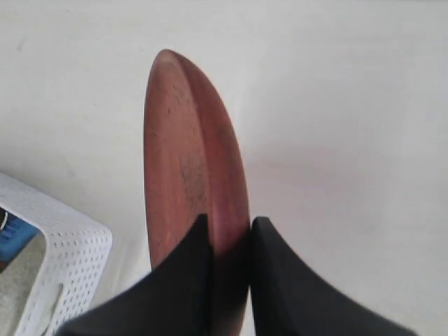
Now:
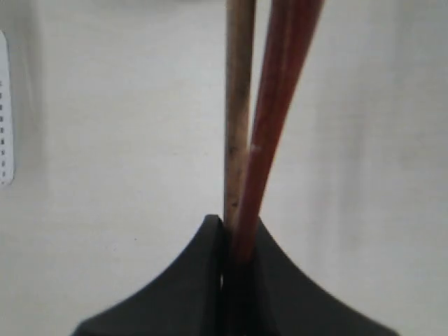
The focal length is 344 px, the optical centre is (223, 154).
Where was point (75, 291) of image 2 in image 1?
out of view
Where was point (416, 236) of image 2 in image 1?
out of view
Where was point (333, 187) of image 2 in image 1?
out of view
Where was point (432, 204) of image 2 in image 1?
out of view
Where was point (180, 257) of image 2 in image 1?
on the gripper
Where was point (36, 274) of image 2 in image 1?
out of view
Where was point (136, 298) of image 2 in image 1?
on the gripper
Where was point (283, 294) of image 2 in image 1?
on the gripper
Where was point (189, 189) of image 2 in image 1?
out of view
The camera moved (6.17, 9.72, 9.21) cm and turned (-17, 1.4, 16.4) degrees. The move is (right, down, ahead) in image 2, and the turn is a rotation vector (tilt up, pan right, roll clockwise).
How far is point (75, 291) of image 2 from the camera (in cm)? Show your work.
Match in image 1: out of view, so can't triangulate
Depth: about 28.7 cm
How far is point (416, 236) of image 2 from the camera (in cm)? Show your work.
Match in image 1: out of view, so can't triangulate
Depth: about 20.3 cm
